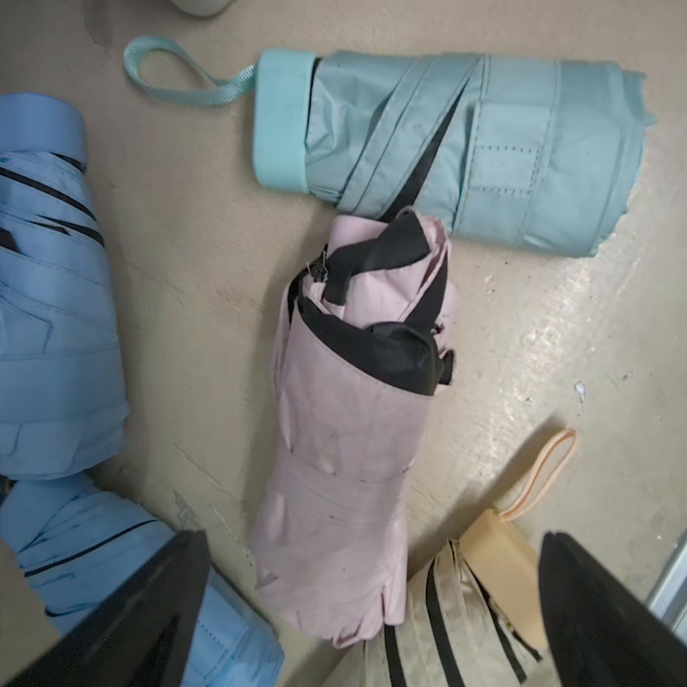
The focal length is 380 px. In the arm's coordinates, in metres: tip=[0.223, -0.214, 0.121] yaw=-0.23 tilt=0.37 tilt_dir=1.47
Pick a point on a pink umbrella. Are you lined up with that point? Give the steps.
Pink umbrella: at (350, 427)
Where the gripper would land: (383, 462)
Offset right in the picture ≈ -0.012 m
Offset up in the picture ≈ 0.014 m
Picture right, in the arm's axes = (cos(yaw), sin(yaw)) = (cos(-0.23), sin(-0.23)) = (0.974, -0.228)
Picture up, in the arm's axes = (-sin(yaw), cos(yaw)) = (0.228, 0.974)
Move = offset right × picture right + offset up × picture up = -0.012 × (0.974, -0.228) + 0.014 × (0.228, 0.974) = (-0.008, 0.016) m
Goal = tip + move = (0.223, -0.214) + (-0.008, 0.016) = (0.215, -0.198) m
Distance to move = √((-0.008)² + 0.016²) = 0.018 m
Lined up (within 0.02 m)? 0.018 < 0.02, so yes
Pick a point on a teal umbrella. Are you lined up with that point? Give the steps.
Teal umbrella: at (470, 150)
Where the gripper would land: (383, 462)
Offset right in the picture ≈ 0.034 m
Offset up in the picture ≈ 0.111 m
Picture right, in the arm's axes = (cos(yaw), sin(yaw)) = (cos(-0.23), sin(-0.23)) = (0.974, -0.228)
Picture up, in the arm's axes = (-sin(yaw), cos(yaw)) = (0.228, 0.974)
Move = offset right × picture right + offset up × picture up = 0.034 × (0.974, -0.228) + 0.111 × (0.228, 0.974) = (0.058, 0.100) m
Goal = tip + move = (0.223, -0.214) + (0.058, 0.100) = (0.281, -0.114) m
Distance to move = √(0.058² + 0.100²) = 0.116 m
Lined up (within 0.02 m)? 0.116 ≥ 0.02, so no
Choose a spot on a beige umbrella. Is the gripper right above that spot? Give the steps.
Beige umbrella: at (458, 608)
Where the gripper would land: (383, 462)
Offset right in the picture ≈ 0.034 m
Offset up in the picture ≈ -0.078 m
Picture right, in the arm's axes = (cos(yaw), sin(yaw)) = (cos(-0.23), sin(-0.23)) = (0.974, -0.228)
Picture up, in the arm's axes = (-sin(yaw), cos(yaw)) = (0.228, 0.974)
Move = offset right × picture right + offset up × picture up = 0.034 × (0.974, -0.228) + (-0.078) × (0.228, 0.974) = (0.015, -0.084) m
Goal = tip + move = (0.223, -0.214) + (0.015, -0.084) = (0.238, -0.298) m
Distance to move = √(0.015² + (-0.084)²) = 0.085 m
Lined up (within 0.02 m)? 0.085 ≥ 0.02, so no
